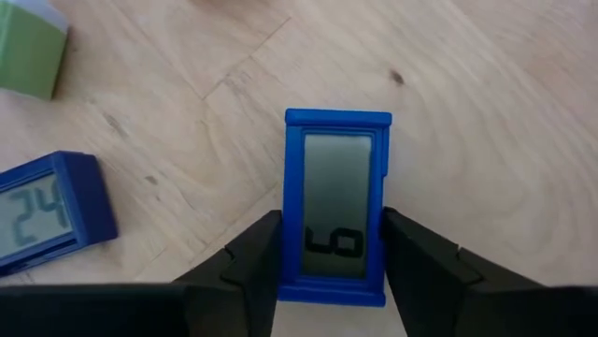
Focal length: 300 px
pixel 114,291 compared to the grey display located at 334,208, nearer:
pixel 114,291
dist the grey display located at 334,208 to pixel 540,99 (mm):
70
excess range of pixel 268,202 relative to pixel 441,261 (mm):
30
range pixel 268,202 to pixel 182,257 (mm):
34
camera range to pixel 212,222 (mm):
98
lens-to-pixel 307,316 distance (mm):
96
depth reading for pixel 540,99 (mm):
90
